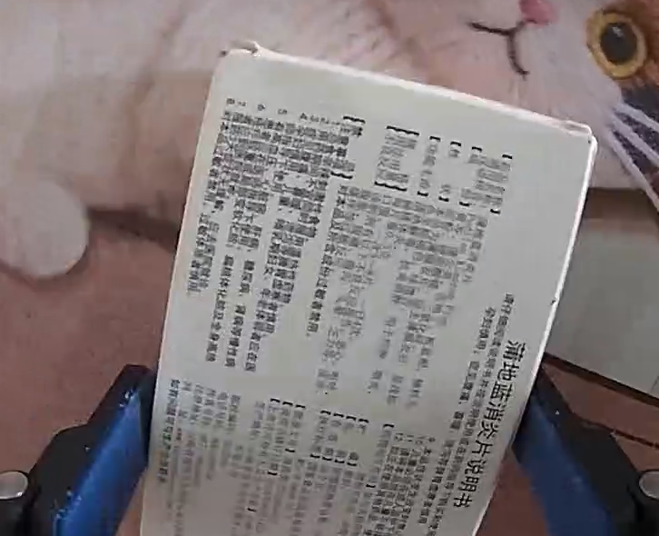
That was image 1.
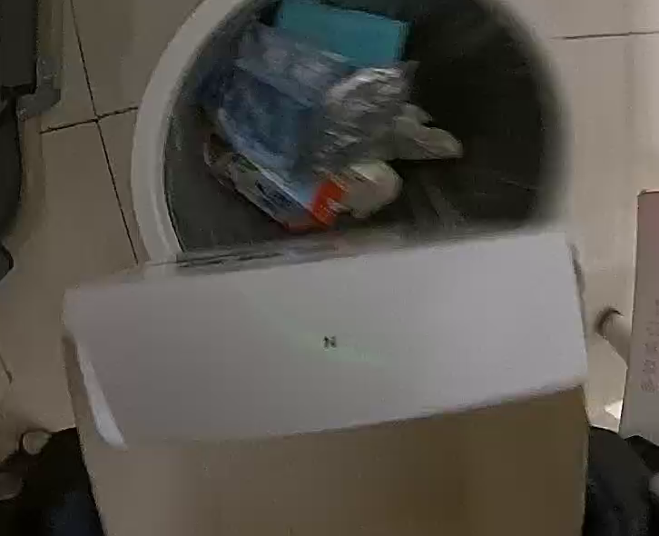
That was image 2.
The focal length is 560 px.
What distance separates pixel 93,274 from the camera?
54.4 cm.

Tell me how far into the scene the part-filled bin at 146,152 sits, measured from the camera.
25.7 cm.

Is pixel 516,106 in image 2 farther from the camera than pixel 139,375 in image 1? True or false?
True.

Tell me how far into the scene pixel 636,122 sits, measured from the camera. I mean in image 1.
13.0 cm.

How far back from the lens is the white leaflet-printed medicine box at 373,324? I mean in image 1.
10.0 cm.

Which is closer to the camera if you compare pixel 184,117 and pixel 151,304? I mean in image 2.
Pixel 151,304.

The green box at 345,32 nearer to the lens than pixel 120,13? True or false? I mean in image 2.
True.

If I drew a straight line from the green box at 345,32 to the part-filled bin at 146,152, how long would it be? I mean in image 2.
14.1 cm.

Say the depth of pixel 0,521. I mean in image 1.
6.6 cm.

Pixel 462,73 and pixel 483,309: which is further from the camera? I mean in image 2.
Pixel 462,73.

